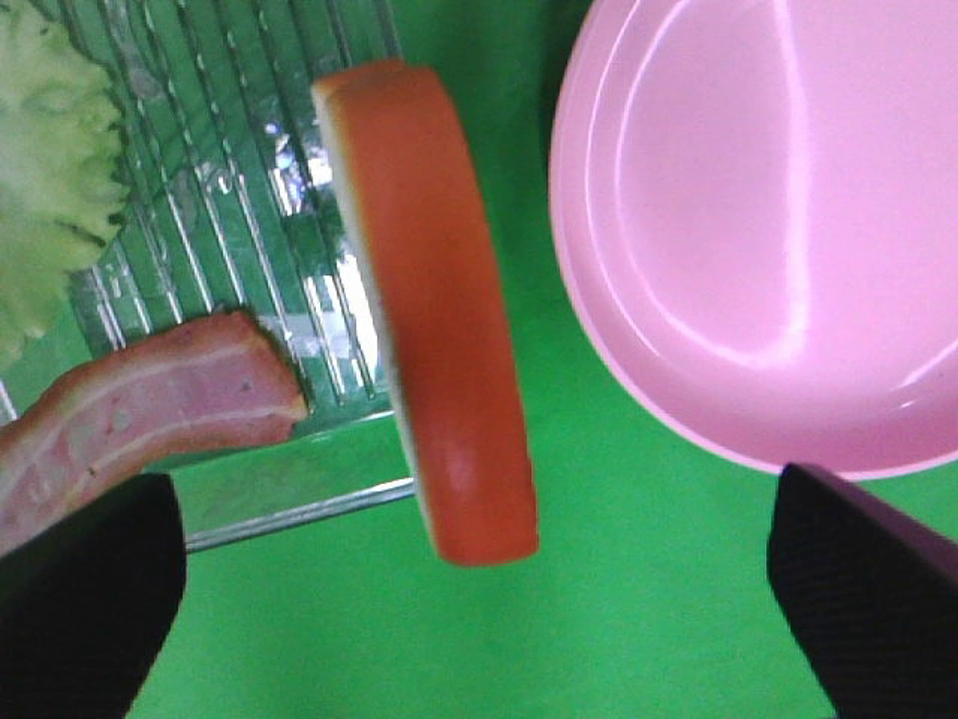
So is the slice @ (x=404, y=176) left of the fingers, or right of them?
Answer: Left.
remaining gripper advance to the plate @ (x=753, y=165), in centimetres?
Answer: That'd be 14.4 centimetres.
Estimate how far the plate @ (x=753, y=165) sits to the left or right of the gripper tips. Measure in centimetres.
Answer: It's 9.3 centimetres right.
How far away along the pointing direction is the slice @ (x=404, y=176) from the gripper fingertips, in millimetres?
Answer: That'd be 16 millimetres.
